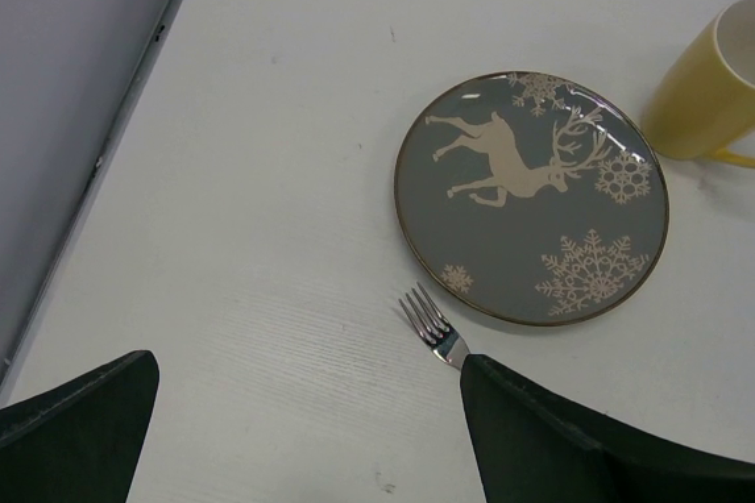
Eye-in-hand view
Where in the image can you see the fork? -> (x=428, y=325)
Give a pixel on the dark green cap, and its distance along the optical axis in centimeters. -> I can't see the dark green cap here.
Determine if the cup @ (x=709, y=91) is positioned left of the end effector. -> No.
